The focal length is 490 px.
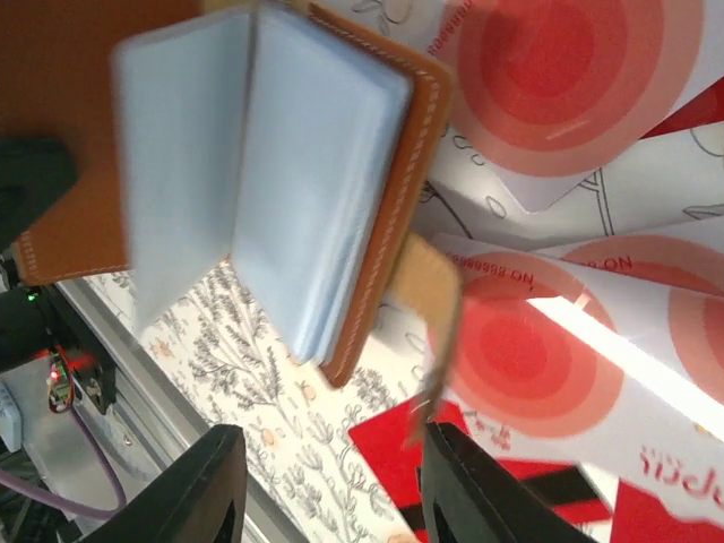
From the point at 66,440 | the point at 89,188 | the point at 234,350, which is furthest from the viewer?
the point at 66,440

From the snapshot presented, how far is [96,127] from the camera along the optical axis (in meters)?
0.139

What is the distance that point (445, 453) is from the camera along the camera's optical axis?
0.264 feet

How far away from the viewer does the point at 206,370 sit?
0.874 feet

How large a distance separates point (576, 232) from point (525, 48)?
0.144 ft

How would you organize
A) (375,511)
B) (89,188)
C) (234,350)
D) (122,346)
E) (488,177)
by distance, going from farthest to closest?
(122,346)
(234,350)
(375,511)
(89,188)
(488,177)

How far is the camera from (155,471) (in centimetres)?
36.2

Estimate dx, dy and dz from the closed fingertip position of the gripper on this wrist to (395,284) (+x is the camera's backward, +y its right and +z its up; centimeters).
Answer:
(-4.4, 1.4, 3.1)

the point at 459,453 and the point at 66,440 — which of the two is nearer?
the point at 459,453

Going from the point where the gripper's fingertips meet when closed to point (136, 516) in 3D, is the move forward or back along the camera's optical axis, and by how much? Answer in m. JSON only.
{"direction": "back", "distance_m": 0.037}

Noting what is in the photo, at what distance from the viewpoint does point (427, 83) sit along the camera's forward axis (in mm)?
107

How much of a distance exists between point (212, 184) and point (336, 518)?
17.1 centimetres

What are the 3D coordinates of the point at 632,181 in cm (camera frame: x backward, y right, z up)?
(-10.7, 5.8, 1.9)

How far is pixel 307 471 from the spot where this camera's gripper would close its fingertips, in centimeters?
15.3

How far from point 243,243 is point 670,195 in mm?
121

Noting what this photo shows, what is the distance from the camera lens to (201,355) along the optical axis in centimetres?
26.5

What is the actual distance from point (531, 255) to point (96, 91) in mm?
127

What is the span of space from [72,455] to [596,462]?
599 mm

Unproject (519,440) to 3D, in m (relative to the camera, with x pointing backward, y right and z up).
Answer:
(-0.146, 0.046, -0.050)

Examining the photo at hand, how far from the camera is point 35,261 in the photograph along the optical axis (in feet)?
0.506

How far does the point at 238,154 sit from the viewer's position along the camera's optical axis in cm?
14.8

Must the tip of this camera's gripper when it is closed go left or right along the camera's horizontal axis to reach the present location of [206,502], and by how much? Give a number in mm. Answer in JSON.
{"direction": "left", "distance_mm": 19}

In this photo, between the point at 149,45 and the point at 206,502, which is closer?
the point at 206,502

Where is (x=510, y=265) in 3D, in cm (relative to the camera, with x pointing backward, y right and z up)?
(-12.9, 3.8, 0.2)

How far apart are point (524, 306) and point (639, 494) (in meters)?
0.057

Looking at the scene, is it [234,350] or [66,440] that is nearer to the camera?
[234,350]

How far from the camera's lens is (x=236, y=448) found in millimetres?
89
